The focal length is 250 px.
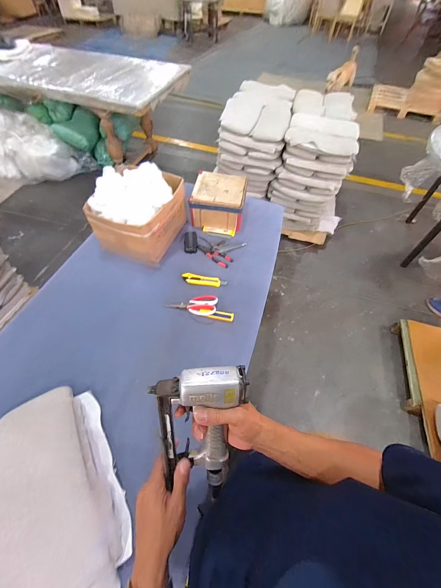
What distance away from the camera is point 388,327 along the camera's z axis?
164.0 cm

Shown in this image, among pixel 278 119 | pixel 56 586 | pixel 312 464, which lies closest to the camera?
pixel 312 464

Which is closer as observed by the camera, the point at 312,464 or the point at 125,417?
the point at 312,464

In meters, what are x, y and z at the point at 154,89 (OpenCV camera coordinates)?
(-0.551, -1.704, 2.050)

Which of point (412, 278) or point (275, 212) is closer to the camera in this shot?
point (275, 212)

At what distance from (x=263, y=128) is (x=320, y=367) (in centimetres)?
161.6

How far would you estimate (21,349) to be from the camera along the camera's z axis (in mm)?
786

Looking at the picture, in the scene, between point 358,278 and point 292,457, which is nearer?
point 292,457

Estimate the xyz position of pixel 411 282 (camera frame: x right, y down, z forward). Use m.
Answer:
(1.450, -0.085, 1.870)

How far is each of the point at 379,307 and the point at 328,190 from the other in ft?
2.892

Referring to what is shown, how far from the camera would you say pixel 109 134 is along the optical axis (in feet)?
7.329

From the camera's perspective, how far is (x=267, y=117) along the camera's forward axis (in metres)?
1.725

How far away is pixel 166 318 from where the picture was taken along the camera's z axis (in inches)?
32.32

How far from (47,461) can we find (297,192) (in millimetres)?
1933

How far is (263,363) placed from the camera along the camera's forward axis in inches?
60.22

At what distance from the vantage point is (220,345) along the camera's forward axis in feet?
2.604

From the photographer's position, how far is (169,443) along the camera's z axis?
1.208 feet

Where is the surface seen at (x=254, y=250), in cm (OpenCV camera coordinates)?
(13.7, -17.4, 99.4)

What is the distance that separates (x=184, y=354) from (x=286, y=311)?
3.673ft

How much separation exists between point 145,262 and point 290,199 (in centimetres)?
137.7

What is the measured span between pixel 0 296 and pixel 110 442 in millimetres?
1389

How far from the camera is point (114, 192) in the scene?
0.855 meters

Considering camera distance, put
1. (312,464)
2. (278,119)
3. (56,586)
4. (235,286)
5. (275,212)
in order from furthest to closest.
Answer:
(278,119) → (275,212) → (235,286) → (56,586) → (312,464)
